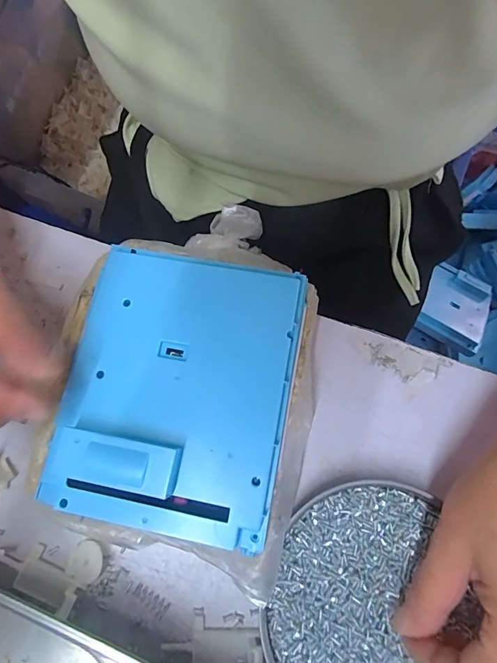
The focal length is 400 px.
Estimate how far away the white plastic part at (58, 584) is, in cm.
24.2
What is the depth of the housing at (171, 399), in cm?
22.0
